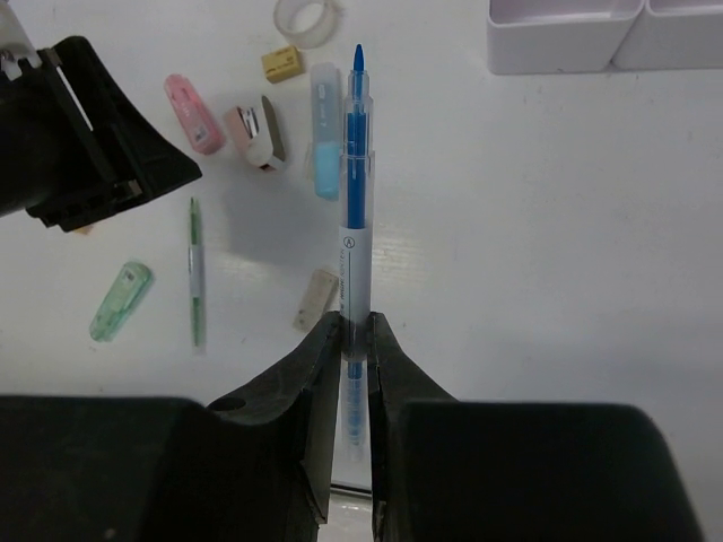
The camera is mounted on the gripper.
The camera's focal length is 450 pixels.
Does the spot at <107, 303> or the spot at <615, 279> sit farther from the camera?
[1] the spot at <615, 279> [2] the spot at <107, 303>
[2] the spot at <107, 303>
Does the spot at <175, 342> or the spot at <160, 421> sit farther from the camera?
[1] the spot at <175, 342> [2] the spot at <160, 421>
[1] the spot at <175, 342>
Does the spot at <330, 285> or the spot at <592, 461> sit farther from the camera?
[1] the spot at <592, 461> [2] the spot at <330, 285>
[2] the spot at <330, 285>
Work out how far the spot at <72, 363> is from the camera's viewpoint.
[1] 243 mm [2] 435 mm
[2] 435 mm
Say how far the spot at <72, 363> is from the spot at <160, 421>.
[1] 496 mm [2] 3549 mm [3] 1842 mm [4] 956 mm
[1] 496 mm
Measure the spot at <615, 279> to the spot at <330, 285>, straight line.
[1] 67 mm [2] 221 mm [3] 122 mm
[2] 221 mm
